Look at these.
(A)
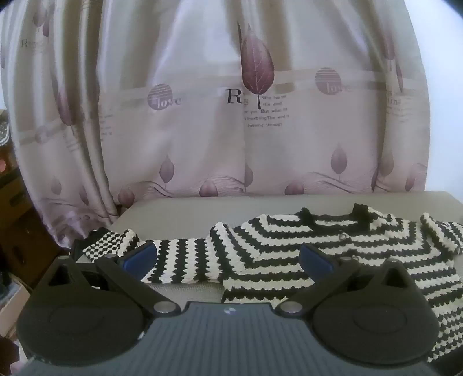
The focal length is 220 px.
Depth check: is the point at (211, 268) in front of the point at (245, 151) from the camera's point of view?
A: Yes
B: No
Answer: A
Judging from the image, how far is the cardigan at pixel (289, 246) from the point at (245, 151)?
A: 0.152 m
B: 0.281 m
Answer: B
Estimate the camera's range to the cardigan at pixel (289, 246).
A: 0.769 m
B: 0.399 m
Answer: B
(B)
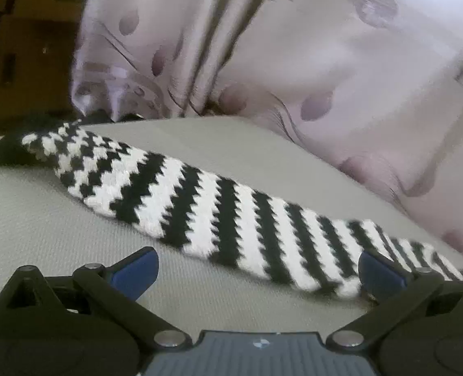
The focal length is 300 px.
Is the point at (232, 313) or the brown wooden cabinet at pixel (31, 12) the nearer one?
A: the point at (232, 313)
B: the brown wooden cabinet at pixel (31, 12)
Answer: A
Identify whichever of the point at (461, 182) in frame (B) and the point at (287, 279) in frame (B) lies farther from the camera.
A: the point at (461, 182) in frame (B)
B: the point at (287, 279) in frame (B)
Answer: A
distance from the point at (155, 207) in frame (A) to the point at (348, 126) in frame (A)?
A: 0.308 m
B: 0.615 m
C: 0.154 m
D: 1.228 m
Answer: B
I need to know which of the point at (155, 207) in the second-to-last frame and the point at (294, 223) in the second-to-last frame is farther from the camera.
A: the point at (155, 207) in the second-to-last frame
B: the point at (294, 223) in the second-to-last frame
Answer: A
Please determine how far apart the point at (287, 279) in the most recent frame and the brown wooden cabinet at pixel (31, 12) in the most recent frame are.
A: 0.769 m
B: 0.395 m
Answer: A
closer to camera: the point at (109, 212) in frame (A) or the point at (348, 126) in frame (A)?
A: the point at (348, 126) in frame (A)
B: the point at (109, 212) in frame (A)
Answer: A
